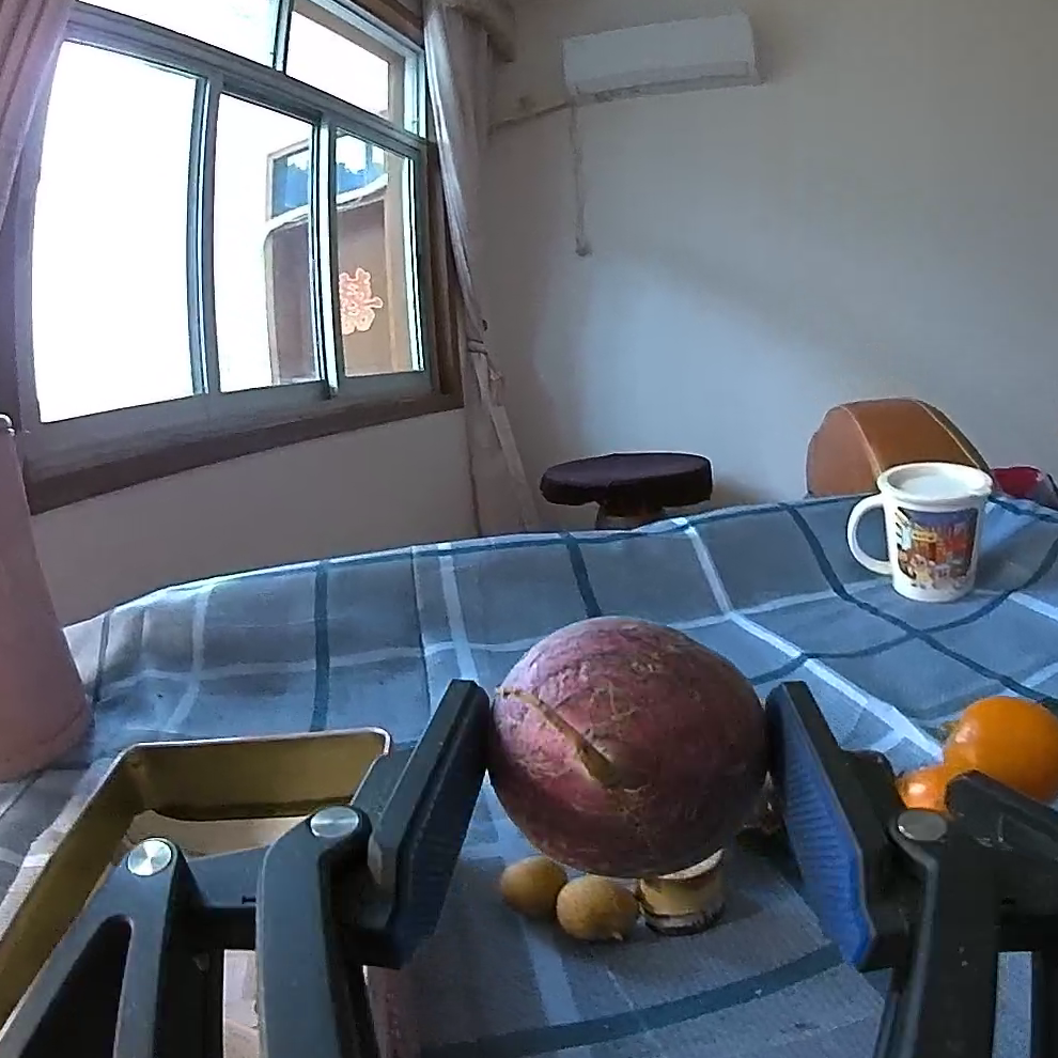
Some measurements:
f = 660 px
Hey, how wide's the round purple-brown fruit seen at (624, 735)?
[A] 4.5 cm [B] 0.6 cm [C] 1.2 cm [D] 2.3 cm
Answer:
[A]
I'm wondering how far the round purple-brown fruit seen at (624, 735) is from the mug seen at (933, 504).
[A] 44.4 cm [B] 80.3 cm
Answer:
[A]
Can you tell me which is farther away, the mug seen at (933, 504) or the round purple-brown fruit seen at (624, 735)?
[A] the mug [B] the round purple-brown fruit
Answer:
[A]
